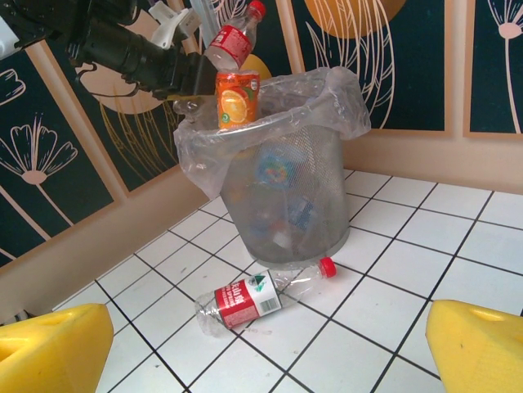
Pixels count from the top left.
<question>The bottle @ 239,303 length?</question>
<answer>About 22.7 centimeters.</answer>
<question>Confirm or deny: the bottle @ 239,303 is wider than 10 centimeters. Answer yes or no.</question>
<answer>No.</answer>
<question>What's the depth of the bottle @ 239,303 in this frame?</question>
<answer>About 47.4 centimeters.</answer>
